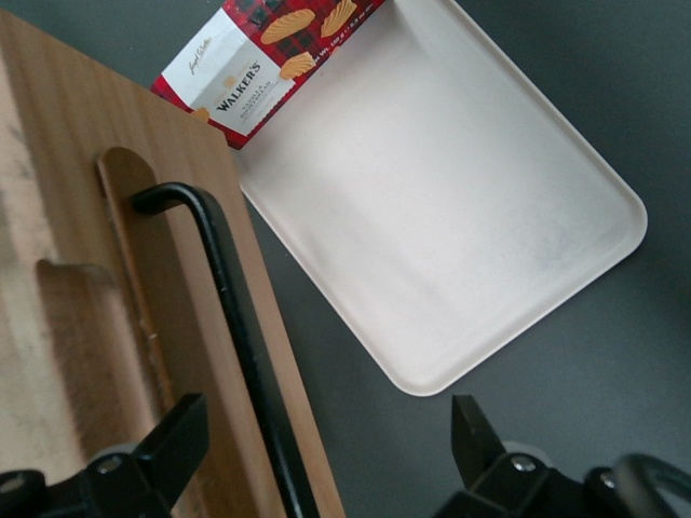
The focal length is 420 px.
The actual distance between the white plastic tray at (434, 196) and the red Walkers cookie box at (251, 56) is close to 20.1 cm.
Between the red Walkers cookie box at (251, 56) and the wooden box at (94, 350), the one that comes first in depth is the wooden box.
